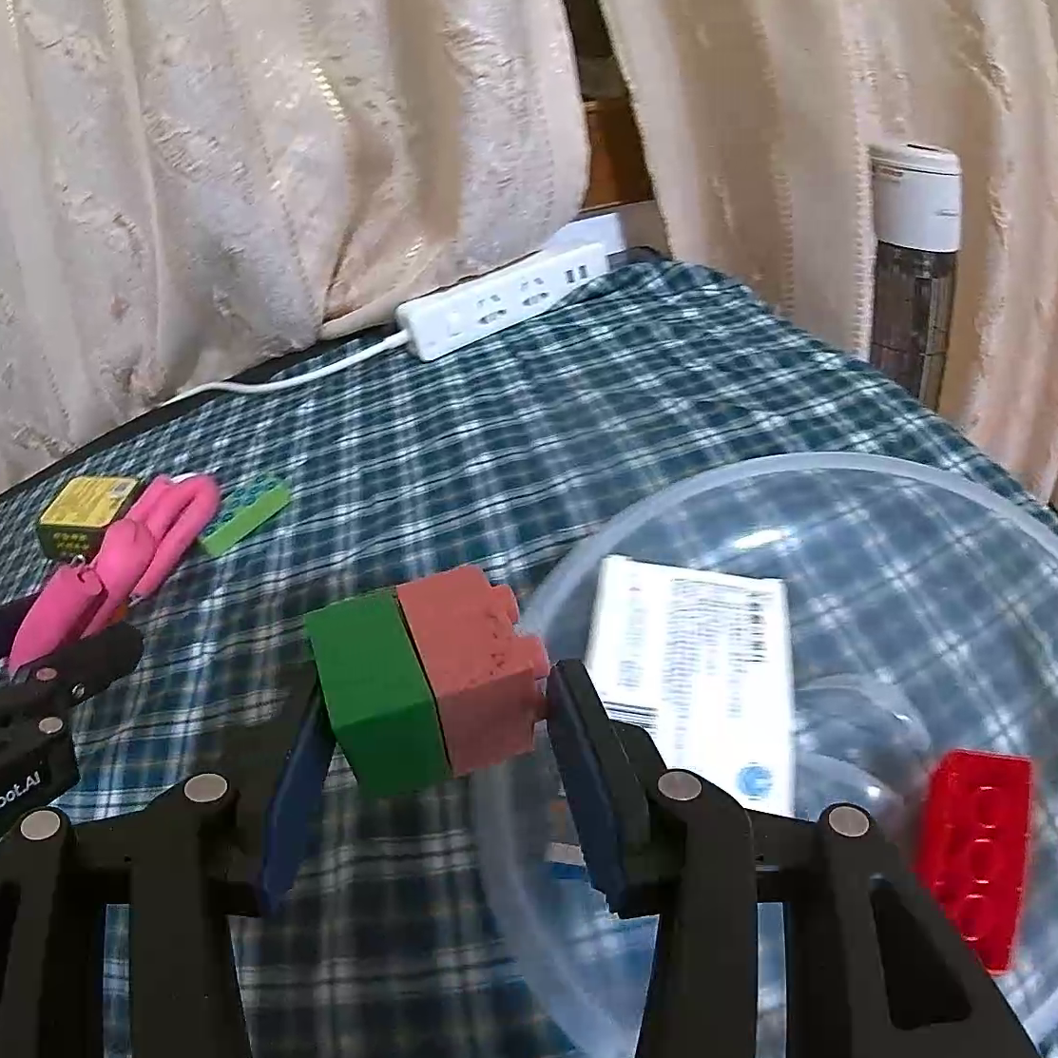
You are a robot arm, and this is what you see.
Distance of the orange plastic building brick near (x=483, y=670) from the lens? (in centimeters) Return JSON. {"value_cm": 10.4}
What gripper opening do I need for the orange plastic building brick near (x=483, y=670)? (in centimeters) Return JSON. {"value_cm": 2.2}
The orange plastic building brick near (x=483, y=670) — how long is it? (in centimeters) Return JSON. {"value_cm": 4.1}
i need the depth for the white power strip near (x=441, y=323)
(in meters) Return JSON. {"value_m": 0.433}
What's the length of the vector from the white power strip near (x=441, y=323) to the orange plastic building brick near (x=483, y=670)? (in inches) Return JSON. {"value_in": 14.8}
